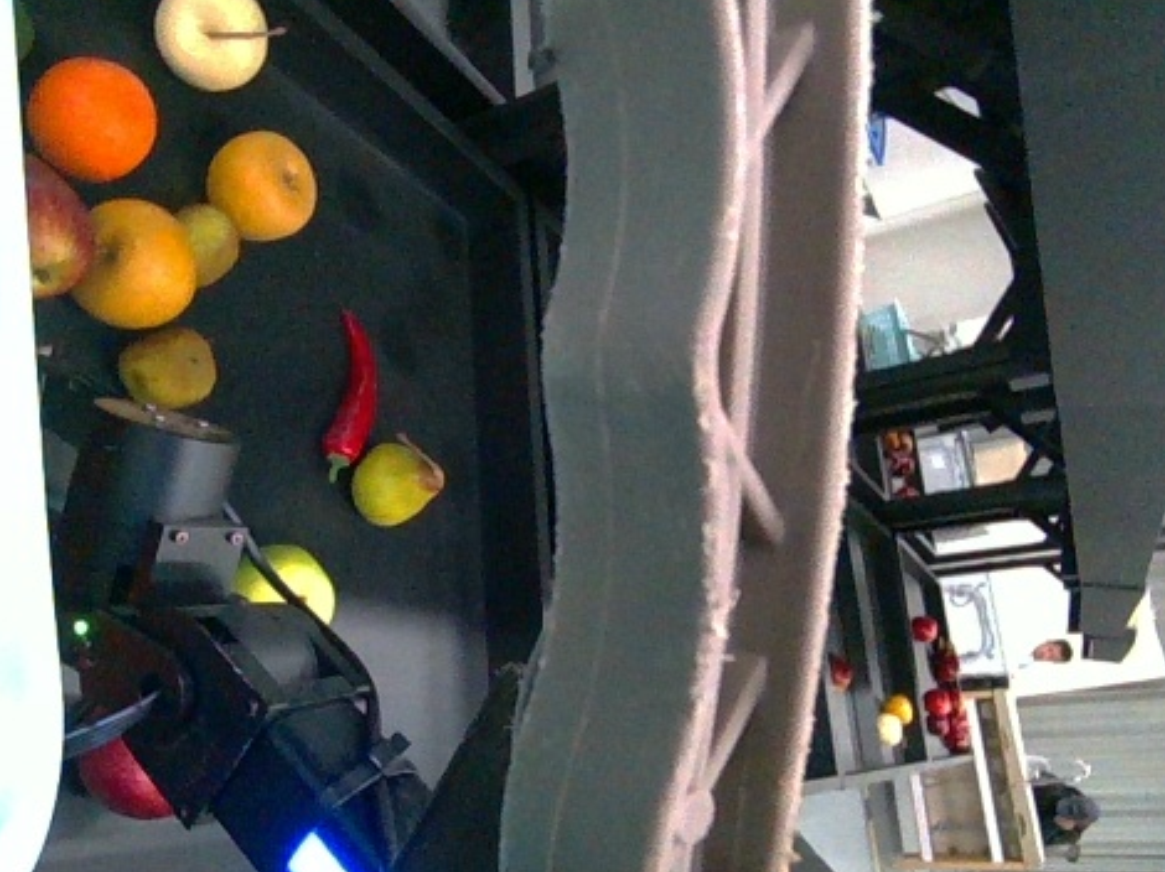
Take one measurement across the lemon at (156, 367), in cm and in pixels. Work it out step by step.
Real size ~ 5.9 cm
Endpoints: (120, 367), (214, 367)
Size in the image = 214 - 120 = 94 px
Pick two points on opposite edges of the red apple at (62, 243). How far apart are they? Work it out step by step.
Real size ~ 6.5 cm
Endpoints: (57, 174), (66, 291)
Size in the image = sqrt((66 - 57)**2 + (291 - 174)**2) = 117 px
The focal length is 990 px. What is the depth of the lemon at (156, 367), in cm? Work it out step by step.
Distance = focal length * real size / size in the image = 990 * 5.9 / 94 = 62.1 cm
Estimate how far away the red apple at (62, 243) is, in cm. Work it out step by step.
Distance = focal length * real size / size in the image = 990 * 6.5 / 117 = 55.0 cm
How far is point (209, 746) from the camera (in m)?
0.334
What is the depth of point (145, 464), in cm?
36.6
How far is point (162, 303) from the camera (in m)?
0.625
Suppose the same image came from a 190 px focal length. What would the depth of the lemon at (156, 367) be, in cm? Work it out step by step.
Distance = focal length * real size / size in the image = 190 * 5.9 / 94 = 11.9 cm
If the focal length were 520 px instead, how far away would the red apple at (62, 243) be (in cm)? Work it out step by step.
Distance = focal length * real size / size in the image = 520 * 6.5 / 117 = 28.9 cm
